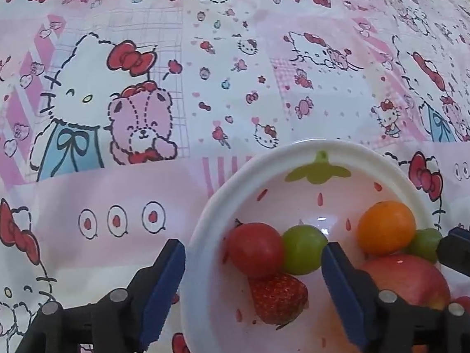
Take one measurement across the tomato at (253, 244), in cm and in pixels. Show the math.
True size ≈ 3.2 cm
Edges: (253, 222), (253, 279)
Size in the image = 279 − 222 = 57 px
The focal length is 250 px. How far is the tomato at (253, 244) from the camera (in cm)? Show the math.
Depth = focal length × true size / size in the image = 250 × 3.2 / 57 = 14.0 cm
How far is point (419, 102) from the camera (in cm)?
20.7
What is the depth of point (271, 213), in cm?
16.4
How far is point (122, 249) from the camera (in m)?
0.133
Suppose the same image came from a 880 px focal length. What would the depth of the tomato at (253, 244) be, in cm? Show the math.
Depth = focal length × true size / size in the image = 880 × 3.2 / 57 = 49.4 cm
